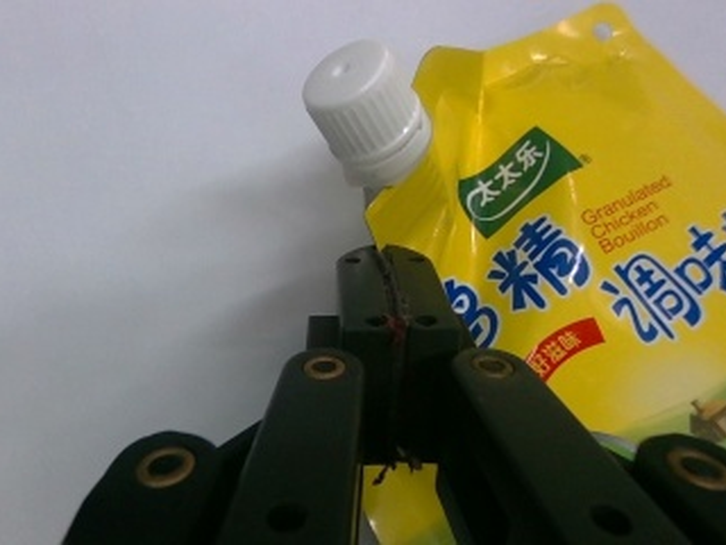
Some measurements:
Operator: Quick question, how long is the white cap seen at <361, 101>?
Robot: 2.5 cm
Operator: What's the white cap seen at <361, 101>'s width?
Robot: 1.7 cm
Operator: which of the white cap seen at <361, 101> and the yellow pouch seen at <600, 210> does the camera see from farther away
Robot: The yellow pouch
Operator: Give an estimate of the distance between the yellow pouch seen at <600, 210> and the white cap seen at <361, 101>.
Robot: 5.9 cm
